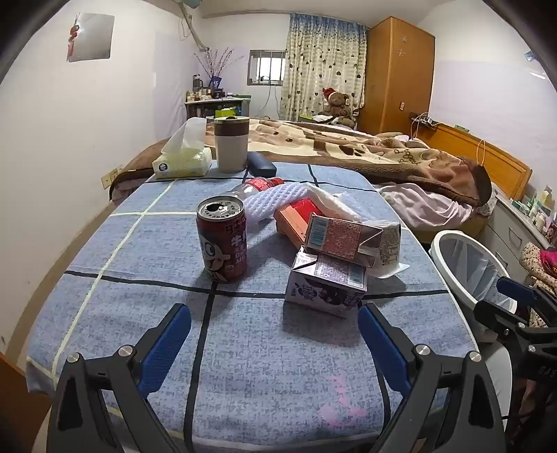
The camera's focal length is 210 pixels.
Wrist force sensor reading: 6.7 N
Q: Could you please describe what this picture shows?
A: A robot gripper is facing a table with a blue-grey covering that holds a drink can, boxes and other items, in a room with a bed, a wooden wardrobe and a patterned curtain.
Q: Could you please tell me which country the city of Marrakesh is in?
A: Morocco
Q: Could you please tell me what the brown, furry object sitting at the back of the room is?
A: It is a teddy bear.
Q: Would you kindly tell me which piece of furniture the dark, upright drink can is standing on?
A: The cloth-covered table
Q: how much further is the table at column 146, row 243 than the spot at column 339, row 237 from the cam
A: 8.4 cm.
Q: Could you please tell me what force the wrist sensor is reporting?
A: The wrist sensor is reporting a force of 6.7 N.
